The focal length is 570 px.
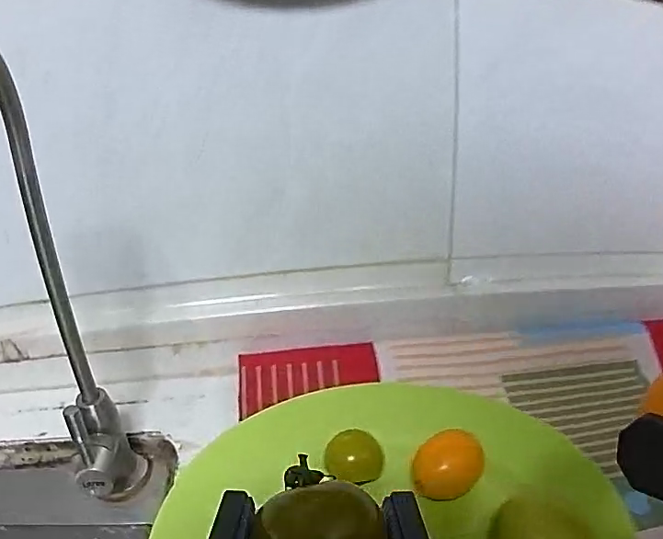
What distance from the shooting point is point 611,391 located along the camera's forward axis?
0.331 meters

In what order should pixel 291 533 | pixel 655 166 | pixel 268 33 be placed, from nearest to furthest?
pixel 291 533 < pixel 268 33 < pixel 655 166

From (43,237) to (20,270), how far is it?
13.3cm

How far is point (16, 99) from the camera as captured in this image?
203 millimetres

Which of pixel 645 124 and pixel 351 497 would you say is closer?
pixel 351 497

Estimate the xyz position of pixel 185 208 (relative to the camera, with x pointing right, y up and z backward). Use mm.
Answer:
(-89, 39, -339)

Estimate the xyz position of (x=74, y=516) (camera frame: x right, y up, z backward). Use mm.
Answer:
(-148, -137, -277)

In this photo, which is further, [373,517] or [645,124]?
[645,124]

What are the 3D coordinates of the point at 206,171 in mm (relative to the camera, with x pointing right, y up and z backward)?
(-74, 60, -331)

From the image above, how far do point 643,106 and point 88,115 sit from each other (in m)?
0.354

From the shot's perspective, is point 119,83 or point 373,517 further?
point 119,83

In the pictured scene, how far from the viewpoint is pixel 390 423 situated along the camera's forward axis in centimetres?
29.6

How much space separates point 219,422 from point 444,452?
14.4cm

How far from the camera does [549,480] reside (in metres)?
0.251

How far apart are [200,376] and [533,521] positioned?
0.239 metres

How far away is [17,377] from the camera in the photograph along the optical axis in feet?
1.155

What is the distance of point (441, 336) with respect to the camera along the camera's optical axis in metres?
0.376

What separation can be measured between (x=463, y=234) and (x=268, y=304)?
0.137 m

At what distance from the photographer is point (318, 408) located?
303mm

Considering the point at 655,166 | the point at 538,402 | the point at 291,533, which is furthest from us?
the point at 655,166

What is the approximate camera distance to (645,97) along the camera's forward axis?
0.334m

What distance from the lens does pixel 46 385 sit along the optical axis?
35.5 centimetres

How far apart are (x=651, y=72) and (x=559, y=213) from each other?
0.406 ft
